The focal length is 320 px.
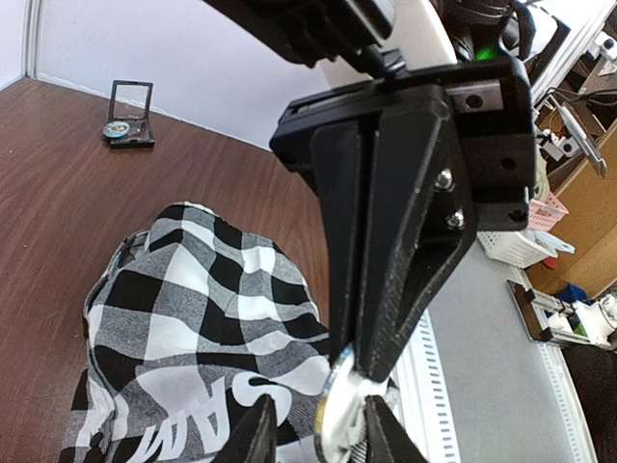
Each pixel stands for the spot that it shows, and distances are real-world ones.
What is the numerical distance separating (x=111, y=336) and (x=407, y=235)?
8.72 inches

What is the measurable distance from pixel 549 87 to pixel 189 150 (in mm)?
690

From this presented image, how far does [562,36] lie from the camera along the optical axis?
0.844ft

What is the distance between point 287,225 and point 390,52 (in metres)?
0.365

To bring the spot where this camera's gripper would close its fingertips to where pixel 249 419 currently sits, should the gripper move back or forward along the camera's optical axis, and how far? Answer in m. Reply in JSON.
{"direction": "back", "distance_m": 0.017}

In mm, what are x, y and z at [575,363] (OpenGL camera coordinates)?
(628, -295, -581)

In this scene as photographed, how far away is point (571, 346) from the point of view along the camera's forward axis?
61.4 cm

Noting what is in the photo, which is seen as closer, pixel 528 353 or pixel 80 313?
pixel 80 313

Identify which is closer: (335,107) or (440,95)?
(440,95)

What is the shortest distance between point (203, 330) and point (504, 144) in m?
0.239

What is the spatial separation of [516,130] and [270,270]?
0.290 metres

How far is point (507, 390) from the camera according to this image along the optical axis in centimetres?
42.6

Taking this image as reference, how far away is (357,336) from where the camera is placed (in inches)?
3.34

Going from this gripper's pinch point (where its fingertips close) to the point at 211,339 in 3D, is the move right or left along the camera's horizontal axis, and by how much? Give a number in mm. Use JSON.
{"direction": "left", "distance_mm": 86}

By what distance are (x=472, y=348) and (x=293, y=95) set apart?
21.03 inches

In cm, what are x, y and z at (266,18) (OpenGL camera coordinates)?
(-1.3, 5.8, -7.0)

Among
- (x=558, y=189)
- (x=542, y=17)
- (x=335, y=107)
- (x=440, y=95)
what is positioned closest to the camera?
(x=440, y=95)

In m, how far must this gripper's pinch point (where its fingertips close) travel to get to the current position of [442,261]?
0.066

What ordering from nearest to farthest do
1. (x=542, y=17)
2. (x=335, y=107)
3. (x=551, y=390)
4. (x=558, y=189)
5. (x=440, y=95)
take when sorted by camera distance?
1. (x=440, y=95)
2. (x=335, y=107)
3. (x=542, y=17)
4. (x=551, y=390)
5. (x=558, y=189)

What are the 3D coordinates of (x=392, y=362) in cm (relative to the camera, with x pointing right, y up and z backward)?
(2.3, -3.6, -9.1)

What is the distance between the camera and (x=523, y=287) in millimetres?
677

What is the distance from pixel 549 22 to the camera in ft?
0.805

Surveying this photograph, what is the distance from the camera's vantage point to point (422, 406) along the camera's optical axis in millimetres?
346

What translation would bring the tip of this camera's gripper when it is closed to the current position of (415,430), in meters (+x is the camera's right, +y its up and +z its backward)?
(0.113, -0.164, -0.226)

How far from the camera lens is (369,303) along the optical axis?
0.277ft

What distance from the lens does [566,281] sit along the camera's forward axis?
213.3 cm

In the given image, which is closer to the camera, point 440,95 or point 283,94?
point 440,95
